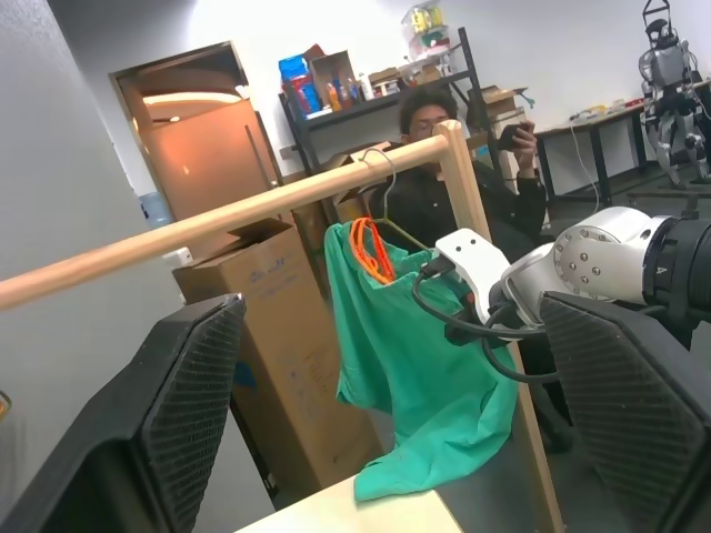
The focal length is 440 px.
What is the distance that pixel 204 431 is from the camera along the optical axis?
77mm

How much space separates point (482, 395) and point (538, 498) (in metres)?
0.299

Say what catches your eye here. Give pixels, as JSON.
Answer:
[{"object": "soft teal-green cloth shorts", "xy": [412, 354]}, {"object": "thin olive-gold wire hanger", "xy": [386, 220]}]

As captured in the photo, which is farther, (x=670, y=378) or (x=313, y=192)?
(x=313, y=192)

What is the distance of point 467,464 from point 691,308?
0.322 m

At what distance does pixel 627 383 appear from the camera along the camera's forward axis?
7.3 centimetres

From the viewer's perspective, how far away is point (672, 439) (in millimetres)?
63

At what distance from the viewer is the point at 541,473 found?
0.659m

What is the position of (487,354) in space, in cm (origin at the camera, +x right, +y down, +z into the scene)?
(10.9, 7.1, 35.5)

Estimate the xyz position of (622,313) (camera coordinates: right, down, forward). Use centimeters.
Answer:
(5.0, 0.8, 8.0)

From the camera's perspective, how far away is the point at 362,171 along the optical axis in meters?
0.511

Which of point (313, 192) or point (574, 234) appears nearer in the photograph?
point (574, 234)

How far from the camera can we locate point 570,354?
92mm

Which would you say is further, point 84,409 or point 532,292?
point 532,292

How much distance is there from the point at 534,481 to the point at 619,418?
2.350 feet

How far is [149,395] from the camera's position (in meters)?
0.065

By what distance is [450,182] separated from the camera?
1.764ft

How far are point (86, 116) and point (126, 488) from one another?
3.608 ft
